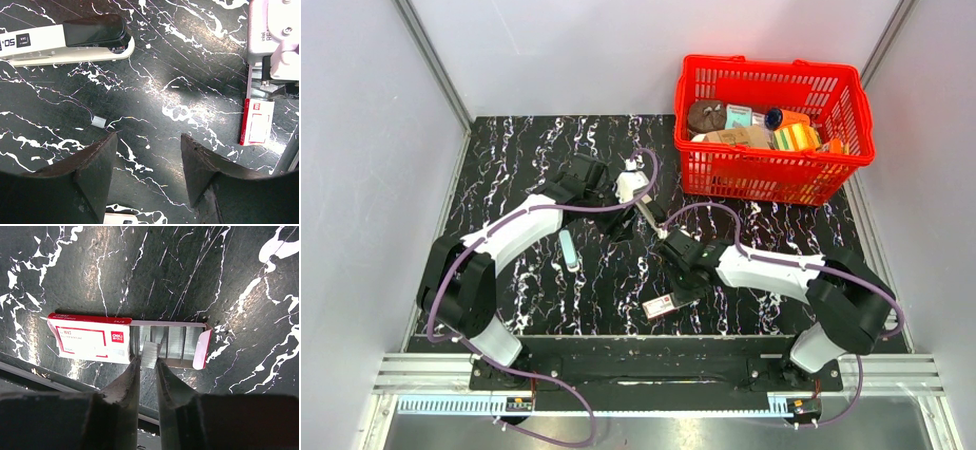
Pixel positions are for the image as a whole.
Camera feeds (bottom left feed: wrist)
Prompt: The red-white staple box near (88, 338) on the left side of the tool?
Response: Yes.

Prompt: Compute the depth of the red-white staple box near (88, 338) in camera coordinates. Use centimeters.
Response: 14.8 cm.

